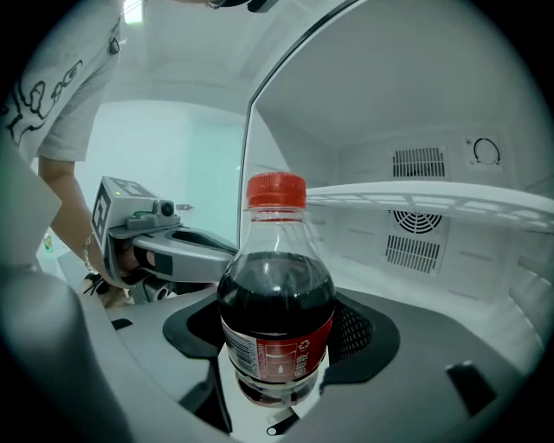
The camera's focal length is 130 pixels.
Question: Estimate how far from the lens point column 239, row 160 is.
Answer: 1.72 metres

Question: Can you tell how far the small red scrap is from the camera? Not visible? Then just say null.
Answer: null

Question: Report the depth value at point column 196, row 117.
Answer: 1.39 metres

